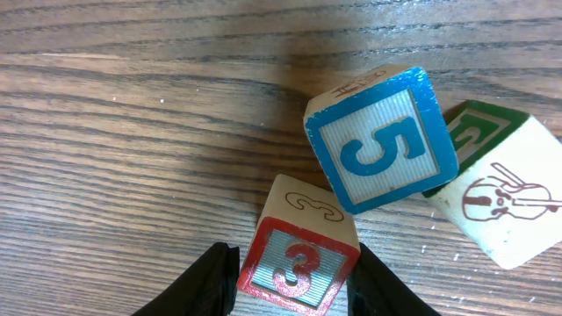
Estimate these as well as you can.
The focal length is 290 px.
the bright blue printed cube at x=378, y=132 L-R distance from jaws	Right 0.024 m
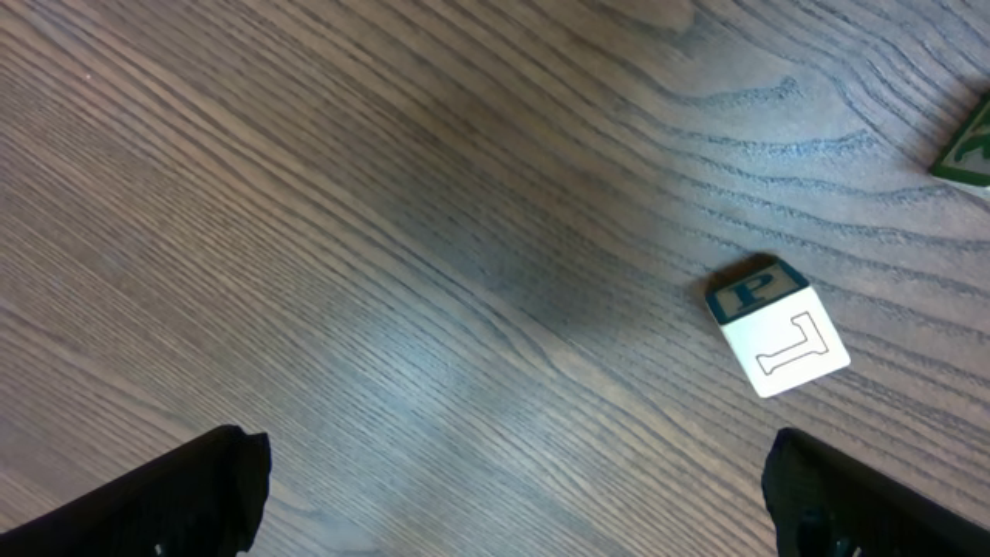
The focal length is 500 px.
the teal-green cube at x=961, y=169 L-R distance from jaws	Right 0.137 m
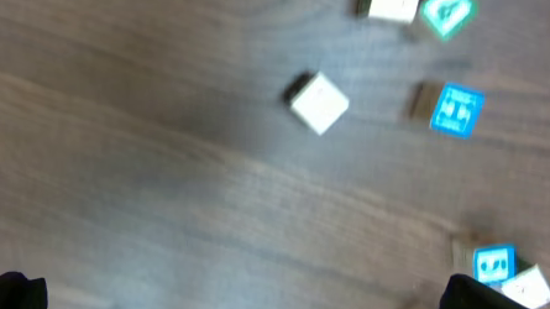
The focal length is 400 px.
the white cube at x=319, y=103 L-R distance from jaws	Right 0.064 m
